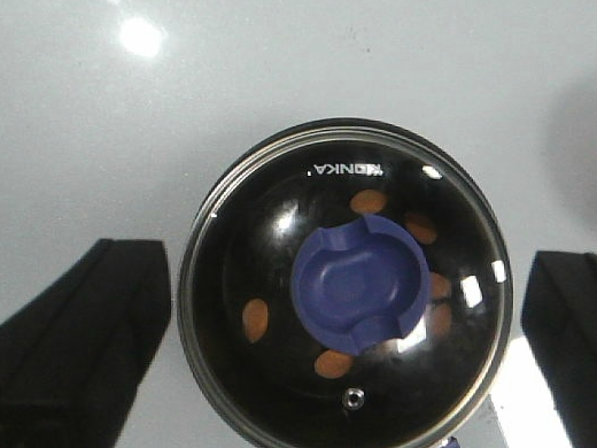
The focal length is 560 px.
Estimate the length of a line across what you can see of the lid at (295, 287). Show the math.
True size ≈ 16.9 cm
Opposite edges: (179, 289), (509, 286)
Size in pixels = √((509 − 179)² + (289 − 286)²) = 330 px
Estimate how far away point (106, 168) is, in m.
0.381
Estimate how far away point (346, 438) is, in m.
0.270
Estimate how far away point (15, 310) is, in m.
0.358
